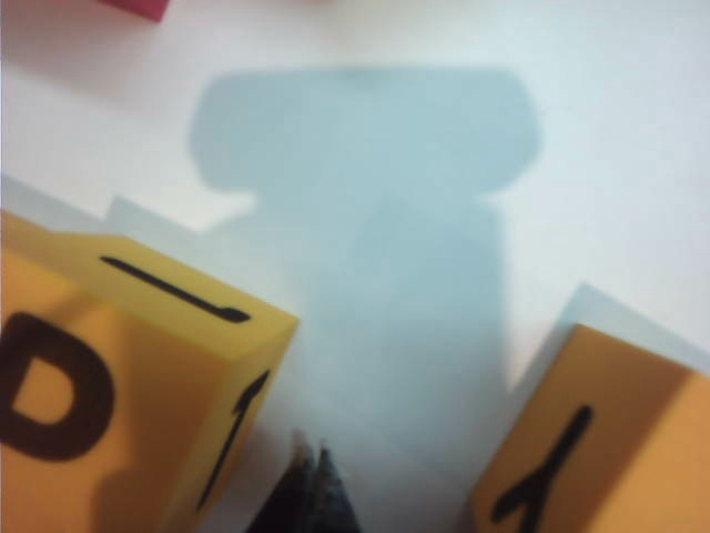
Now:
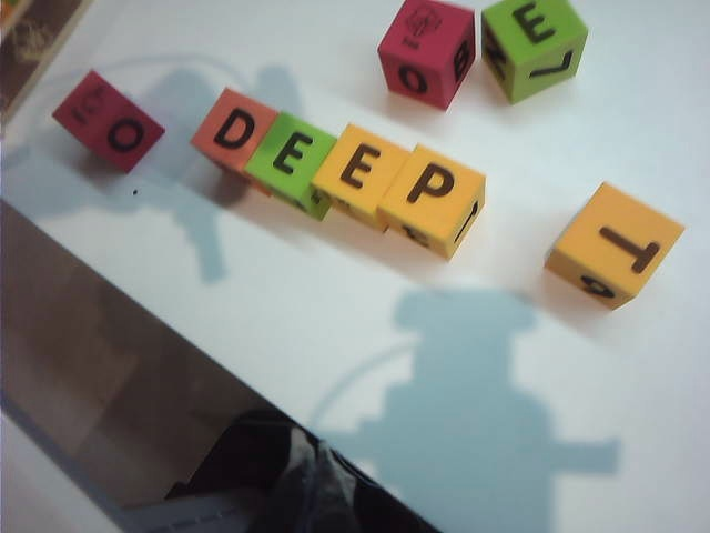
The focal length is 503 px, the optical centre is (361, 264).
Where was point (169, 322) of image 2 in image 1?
out of view
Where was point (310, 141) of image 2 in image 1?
out of view
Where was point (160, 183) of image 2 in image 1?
out of view
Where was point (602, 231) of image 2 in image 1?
out of view
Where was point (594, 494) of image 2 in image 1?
out of view
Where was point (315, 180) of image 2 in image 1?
out of view
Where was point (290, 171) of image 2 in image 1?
out of view
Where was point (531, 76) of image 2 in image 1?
out of view
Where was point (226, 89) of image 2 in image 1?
out of view
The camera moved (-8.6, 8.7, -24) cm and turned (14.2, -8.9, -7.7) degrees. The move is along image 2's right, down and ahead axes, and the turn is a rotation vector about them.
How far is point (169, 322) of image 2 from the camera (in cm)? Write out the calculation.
In image 1: out of view, so can't triangulate
Estimated depth ≈ 39.2 cm
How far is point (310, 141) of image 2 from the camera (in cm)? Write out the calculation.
In image 1: out of view, so can't triangulate
Estimated depth ≈ 34.6 cm
